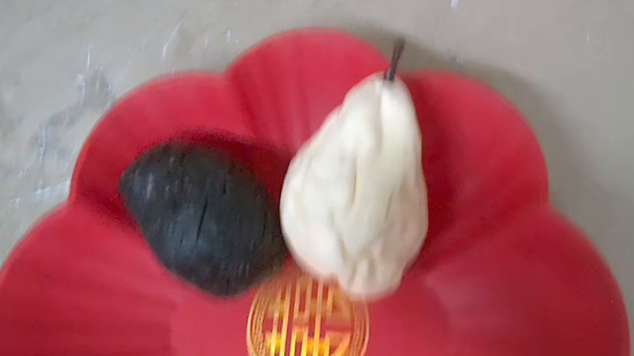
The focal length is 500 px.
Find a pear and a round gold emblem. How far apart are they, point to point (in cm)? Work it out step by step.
Pear: at (352, 193), depth: about 20.0 cm
Round gold emblem: at (308, 328), depth: about 24.3 cm
Offset across the image: about 6.7 cm
Depth offset = 24.3 - 20.0 = 4.3 cm
Total distance = sqrt(offset across the image^2 + depth offset^2) = sqrt(6.7^2 + 4.3^2) = 8.0 cm
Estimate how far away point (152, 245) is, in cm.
21.6
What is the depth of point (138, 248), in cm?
24.4
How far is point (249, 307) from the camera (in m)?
0.248
